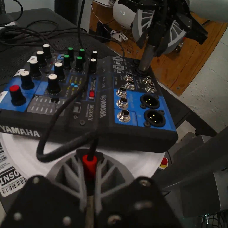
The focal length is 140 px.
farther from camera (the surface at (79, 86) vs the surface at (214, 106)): The surface at (214, 106).
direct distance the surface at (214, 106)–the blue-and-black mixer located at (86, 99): 121.2 cm.
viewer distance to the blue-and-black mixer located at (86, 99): 15.4 cm.
